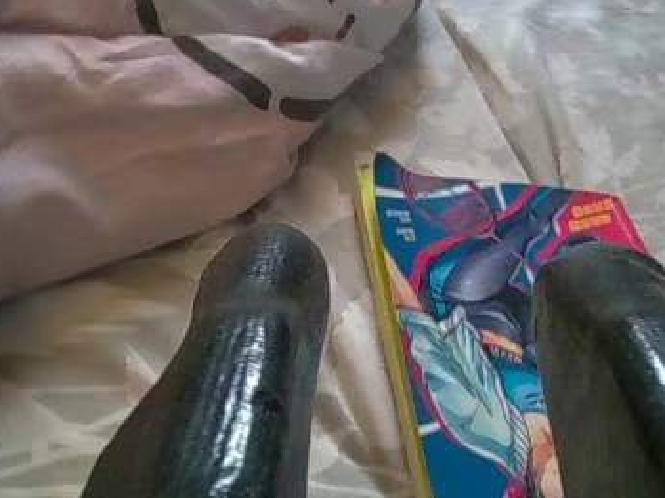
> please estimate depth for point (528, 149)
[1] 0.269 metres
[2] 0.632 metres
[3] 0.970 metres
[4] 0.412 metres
[4]
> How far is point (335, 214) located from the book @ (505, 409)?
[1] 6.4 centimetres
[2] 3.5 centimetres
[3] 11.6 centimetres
[3]
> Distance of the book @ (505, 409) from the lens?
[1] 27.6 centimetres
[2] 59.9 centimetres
[1]
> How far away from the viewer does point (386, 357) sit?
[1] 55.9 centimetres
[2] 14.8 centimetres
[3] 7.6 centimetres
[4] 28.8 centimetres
[4]
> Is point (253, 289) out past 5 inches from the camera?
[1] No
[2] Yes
[1]
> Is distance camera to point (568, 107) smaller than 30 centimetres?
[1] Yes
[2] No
[2]
